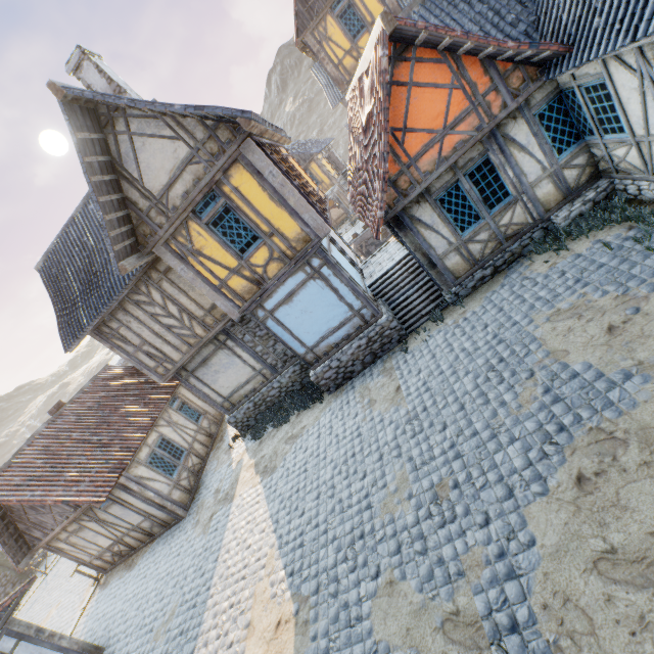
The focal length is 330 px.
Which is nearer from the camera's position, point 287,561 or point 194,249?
point 287,561

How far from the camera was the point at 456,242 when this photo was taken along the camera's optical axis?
29.2 ft

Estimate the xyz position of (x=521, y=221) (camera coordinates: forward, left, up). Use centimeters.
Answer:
(868, -517, 281)

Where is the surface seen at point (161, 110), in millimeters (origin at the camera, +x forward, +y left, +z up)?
(7121, 3594, 4707)

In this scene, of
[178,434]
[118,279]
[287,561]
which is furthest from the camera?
[178,434]

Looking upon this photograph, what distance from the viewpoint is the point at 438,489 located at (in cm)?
606

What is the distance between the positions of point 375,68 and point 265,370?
9.94 m

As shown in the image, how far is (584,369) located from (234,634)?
29.3 ft

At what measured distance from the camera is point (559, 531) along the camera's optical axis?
4430 mm

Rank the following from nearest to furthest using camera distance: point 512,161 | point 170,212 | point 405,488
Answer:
point 405,488, point 512,161, point 170,212

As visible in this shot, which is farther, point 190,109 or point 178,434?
point 178,434

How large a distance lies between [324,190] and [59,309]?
23406 millimetres

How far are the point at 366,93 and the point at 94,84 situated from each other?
8356 millimetres

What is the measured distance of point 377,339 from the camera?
1019 centimetres

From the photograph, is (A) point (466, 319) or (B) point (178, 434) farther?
(B) point (178, 434)

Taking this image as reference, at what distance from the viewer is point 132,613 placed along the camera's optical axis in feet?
34.9

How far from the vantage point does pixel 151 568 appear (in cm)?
1177

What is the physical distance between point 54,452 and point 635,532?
1657 cm

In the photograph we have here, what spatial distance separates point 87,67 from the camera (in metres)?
9.79

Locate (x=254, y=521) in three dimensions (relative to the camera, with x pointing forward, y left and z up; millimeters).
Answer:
(9352, 2060, -5567)

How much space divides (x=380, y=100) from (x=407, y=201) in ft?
7.16

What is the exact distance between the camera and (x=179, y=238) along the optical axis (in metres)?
9.03

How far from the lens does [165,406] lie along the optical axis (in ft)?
49.1
